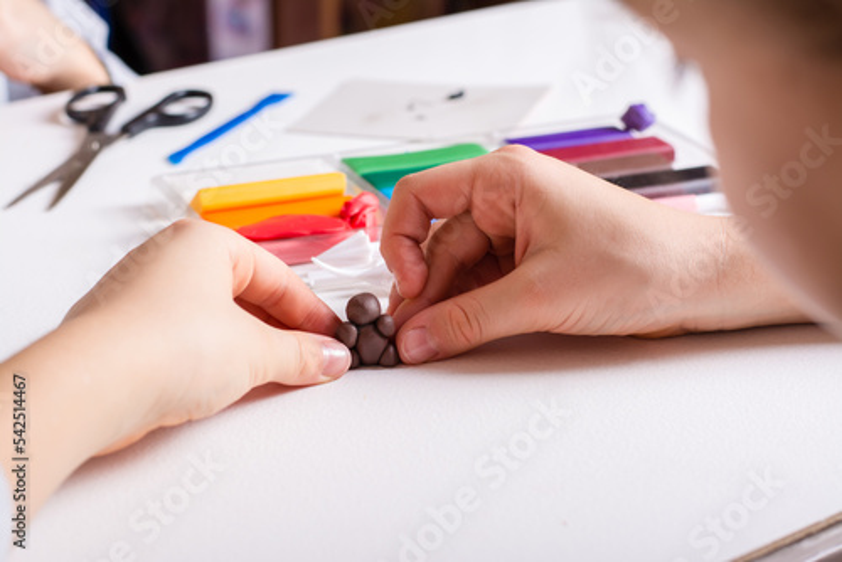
<question>Please, the length of the purple clay stick at x=593, y=133?</question>
<answer>Best guess, 8.3 centimetres.</answer>
<question>Please, the length of the yellow clay stick at x=268, y=192?</question>
<answer>Best guess, 7.9 centimetres.</answer>
<question>What's the distance from my viewpoint to the yellow clay stick at x=268, y=192?</question>
<answer>Close to 68.8 centimetres.</answer>
<question>What depth does the camera see the scissors at x=96, y=125 at?</question>
<answer>79.4 centimetres from the camera.</answer>
<question>Range to the purple clay stick at x=593, y=133?</question>
<answer>That's 76.0 centimetres.</answer>
